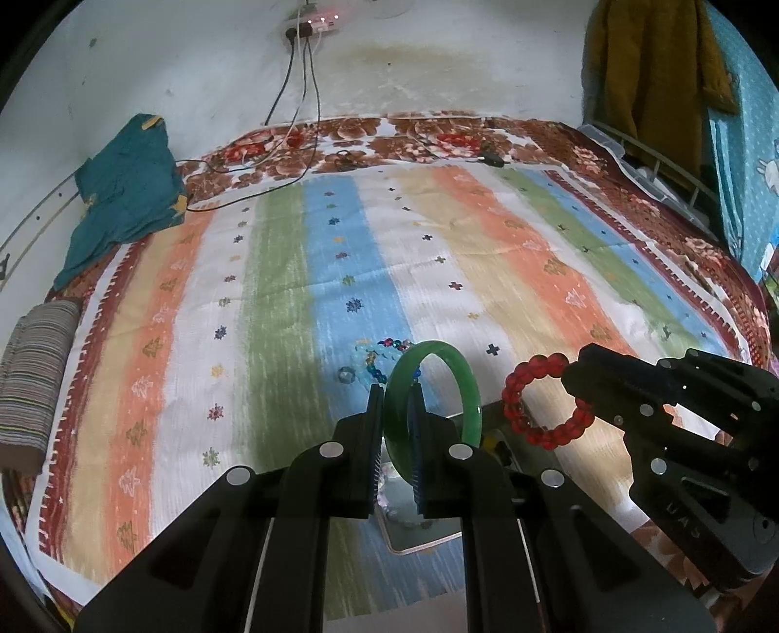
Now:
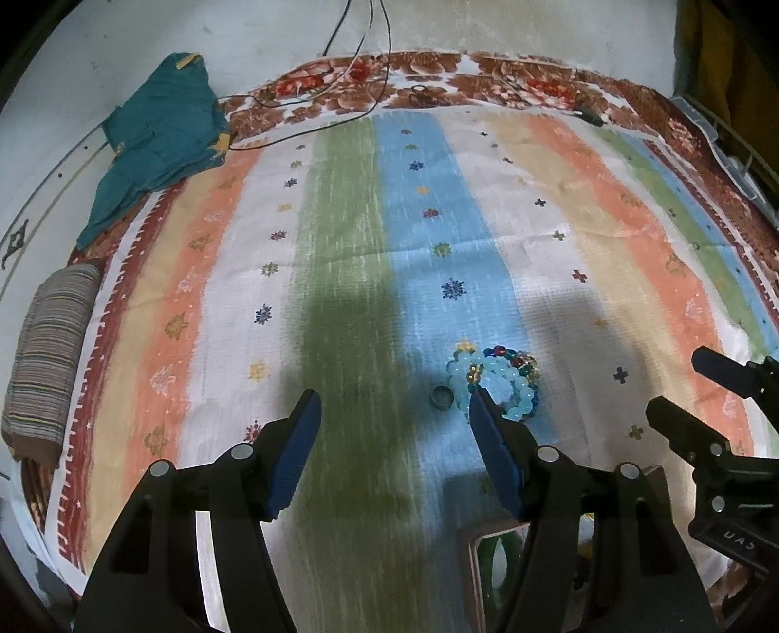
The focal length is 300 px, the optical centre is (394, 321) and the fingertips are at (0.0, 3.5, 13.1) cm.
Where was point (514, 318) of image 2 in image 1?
[400, 319]
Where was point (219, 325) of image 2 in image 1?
[187, 344]
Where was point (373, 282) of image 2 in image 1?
[299, 306]
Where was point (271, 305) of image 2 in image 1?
[226, 325]
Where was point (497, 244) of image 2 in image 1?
[389, 272]
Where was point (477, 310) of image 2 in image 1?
[372, 318]
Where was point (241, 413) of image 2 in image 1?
[205, 401]
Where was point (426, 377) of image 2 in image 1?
[335, 363]
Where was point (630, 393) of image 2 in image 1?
[502, 361]
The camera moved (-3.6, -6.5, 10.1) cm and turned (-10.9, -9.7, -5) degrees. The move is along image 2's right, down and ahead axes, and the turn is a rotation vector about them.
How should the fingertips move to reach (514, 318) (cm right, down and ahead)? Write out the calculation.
In image 1: (400, 319)
Lens distortion: too large to triangulate
Depth ≈ 25.8 cm
Right of the camera ≈ 10.9 cm
Down from the camera ≈ -0.3 cm
From the fingertips = (right, down, depth) − fingertips = (10.9, -0.3, 25.8) − (0.0, 3.5, 13.1) = (10.9, -3.8, 12.7) cm
Would closing now pinch that exact spot? no
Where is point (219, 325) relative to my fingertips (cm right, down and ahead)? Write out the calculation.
In image 1: (187, 344)
Lens distortion: large, but it has little effect on this depth
Without the rotation = (187, 344) rotated by (10.9, 9.7, 5) degrees = (255, 273)
Parallax in y = 273 − 325 = -52 px
Pixels from centre = 273 − 321 = -48 px
Depth = (focal length × move down − pixels from centre × move ahead) ÷ parallax = (300 × (-6.5) − (-48) × 10.1) ÷ (-52) = (-1950 − (-484.8)) ÷ (-52) = -1465.2 ÷ (-52) = 28.2 cm
Right of the camera ≈ -18.8 cm
Down from the camera ≈ 0.4 cm
From the fingertips = (right, down, depth) − fingertips = (-18.8, 0.4, 28.2) − (0.0, 3.5, 13.1) = (-18.8, -3.1, 15.1) cm
Would closing now pinch that exact spot? no
